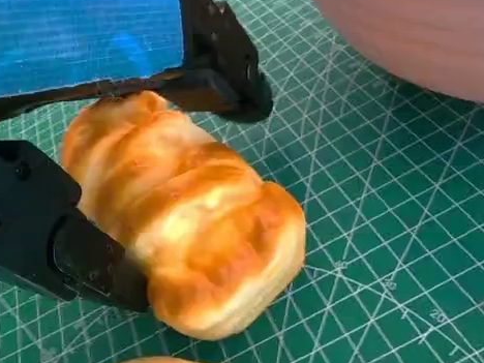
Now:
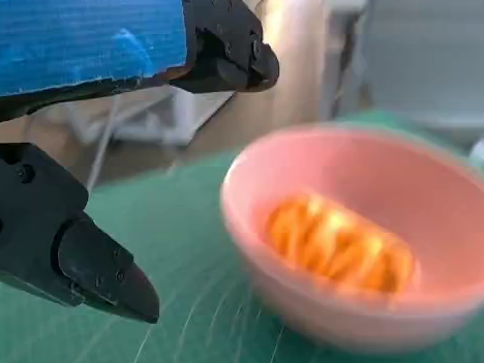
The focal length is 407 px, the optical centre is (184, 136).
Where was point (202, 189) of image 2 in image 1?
out of view
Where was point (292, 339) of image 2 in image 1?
[415, 133]
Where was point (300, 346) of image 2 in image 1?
[432, 142]
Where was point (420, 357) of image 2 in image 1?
out of view
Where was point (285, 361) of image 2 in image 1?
[406, 168]
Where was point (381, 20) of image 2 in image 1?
out of view
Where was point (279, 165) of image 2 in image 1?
out of view
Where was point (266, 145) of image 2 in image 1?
out of view
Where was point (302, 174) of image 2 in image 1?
out of view
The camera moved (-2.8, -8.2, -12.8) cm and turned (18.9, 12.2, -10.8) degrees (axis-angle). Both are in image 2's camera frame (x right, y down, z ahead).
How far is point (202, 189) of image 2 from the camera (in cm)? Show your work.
Same point in image 1: out of view, so can't triangulate
Depth: about 45.8 cm
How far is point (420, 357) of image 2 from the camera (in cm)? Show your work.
Same point in image 1: out of view, so can't triangulate
Depth: about 27.8 cm
